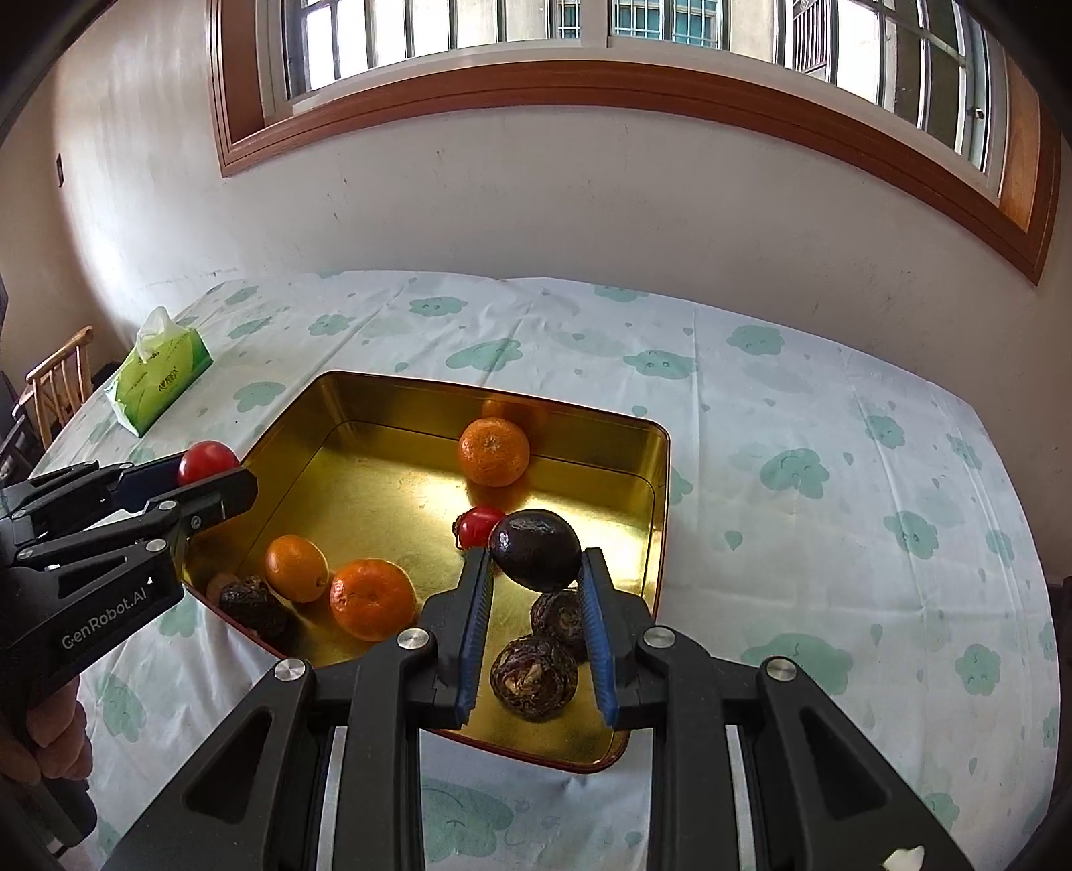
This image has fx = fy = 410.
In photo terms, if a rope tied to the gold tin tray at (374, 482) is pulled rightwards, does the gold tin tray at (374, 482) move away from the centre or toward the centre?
Toward the centre
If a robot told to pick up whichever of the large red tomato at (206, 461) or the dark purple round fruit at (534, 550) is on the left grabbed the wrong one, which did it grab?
The dark purple round fruit
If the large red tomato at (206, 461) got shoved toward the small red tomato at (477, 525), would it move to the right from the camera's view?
Yes
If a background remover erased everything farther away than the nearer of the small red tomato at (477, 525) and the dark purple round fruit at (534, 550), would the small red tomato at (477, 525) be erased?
Yes
